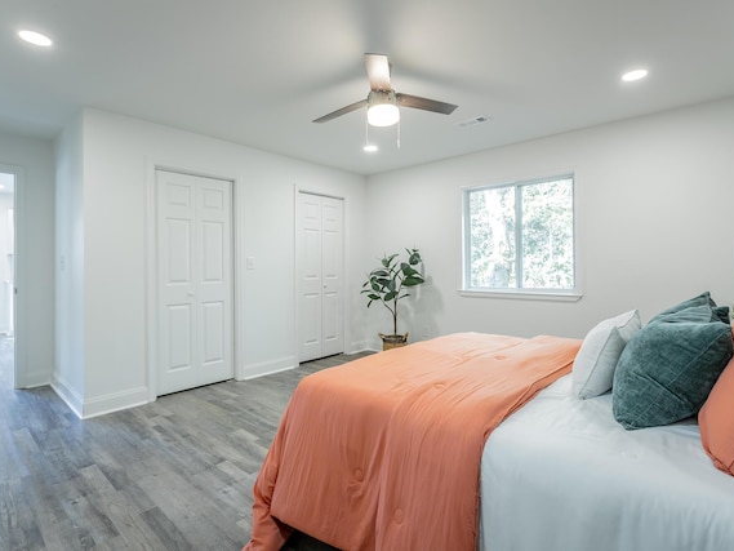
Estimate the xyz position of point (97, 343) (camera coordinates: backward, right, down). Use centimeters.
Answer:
(-325, -220, 56)

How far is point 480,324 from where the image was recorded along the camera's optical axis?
4.32 m

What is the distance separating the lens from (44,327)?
4105 millimetres

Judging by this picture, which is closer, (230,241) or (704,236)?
(704,236)

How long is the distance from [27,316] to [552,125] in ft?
18.0

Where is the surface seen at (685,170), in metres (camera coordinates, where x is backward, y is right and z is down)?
(-3.10, 2.64, -0.87)

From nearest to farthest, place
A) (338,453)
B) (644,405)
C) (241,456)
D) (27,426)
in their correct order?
(644,405)
(338,453)
(241,456)
(27,426)

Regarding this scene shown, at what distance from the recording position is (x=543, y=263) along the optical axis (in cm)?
399

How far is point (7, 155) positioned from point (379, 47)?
3915 millimetres

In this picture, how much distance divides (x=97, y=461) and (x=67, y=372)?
1.60m

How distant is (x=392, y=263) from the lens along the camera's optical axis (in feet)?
16.9

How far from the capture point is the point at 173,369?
12.2ft

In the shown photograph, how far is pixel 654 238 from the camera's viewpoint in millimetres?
3254

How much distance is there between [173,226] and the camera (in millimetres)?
3722

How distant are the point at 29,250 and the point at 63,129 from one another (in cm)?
129

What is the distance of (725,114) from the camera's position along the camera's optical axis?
2920 mm

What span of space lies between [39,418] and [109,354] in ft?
2.20

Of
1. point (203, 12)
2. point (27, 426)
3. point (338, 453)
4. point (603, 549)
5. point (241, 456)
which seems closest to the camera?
point (603, 549)

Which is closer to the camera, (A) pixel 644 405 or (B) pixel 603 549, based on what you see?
(B) pixel 603 549

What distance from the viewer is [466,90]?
285cm

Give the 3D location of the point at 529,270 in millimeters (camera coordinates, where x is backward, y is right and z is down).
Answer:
(-4087, 1752, -57)

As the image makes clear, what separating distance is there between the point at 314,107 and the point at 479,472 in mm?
2910

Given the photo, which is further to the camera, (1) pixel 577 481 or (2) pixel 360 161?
(2) pixel 360 161
